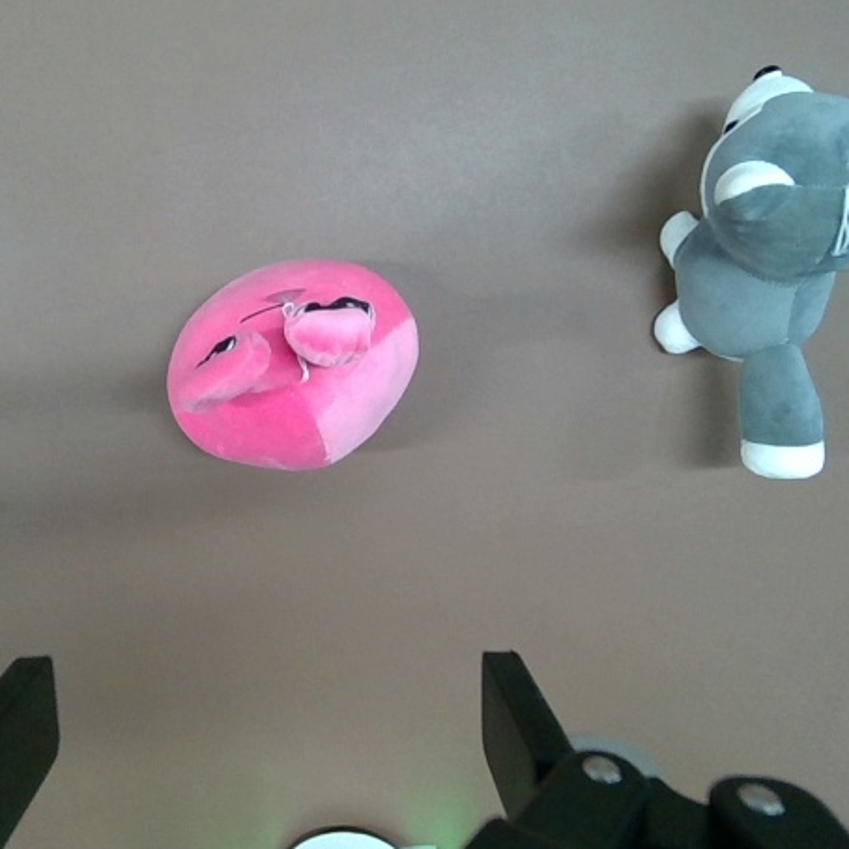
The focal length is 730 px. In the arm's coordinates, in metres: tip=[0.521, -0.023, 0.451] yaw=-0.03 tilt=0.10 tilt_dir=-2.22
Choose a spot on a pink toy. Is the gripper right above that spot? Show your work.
Pink toy: at (290, 363)
Where the gripper would land: (323, 403)
Gap right in the image ≈ -0.019 m
Gap up in the image ≈ 0.028 m
Image right, in the arm's axes = (cos(yaw), sin(yaw)) = (cos(-0.03), sin(-0.03)) = (1.000, -0.030)
Image up, in the arm's axes = (-sin(yaw), cos(yaw)) = (0.030, 1.000)
Move = gap right × image right + gap up × image up = -0.019 × (1.000, -0.030) + 0.028 × (0.030, 1.000) = (-0.018, 0.029) m
Target = tip + move = (0.521, -0.023) + (-0.018, 0.029) = (0.503, 0.006) m
Length of the move = √((-0.018)² + 0.029²) = 0.034 m
Lined up (within 0.02 m)? 0.034 ≥ 0.02, so no
